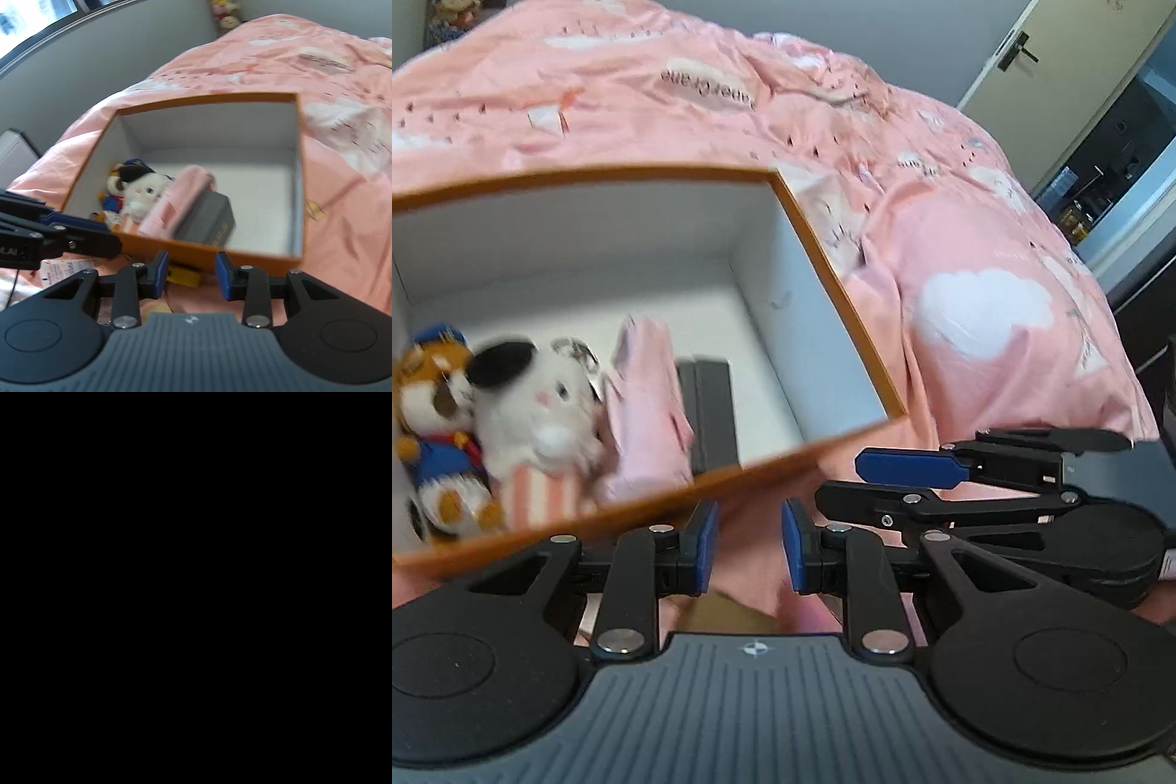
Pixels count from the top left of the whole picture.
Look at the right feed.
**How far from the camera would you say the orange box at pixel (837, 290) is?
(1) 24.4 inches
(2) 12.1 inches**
(2) 12.1 inches

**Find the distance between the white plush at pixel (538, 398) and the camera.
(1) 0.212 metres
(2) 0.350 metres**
(1) 0.212 metres

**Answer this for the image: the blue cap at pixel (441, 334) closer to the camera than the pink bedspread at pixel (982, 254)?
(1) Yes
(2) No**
(1) Yes

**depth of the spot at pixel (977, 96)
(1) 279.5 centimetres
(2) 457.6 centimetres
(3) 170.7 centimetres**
(3) 170.7 centimetres

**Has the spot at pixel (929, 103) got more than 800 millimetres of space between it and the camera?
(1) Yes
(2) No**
(1) Yes

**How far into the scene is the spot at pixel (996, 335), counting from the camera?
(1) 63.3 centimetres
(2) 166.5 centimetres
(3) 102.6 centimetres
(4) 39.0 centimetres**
(4) 39.0 centimetres

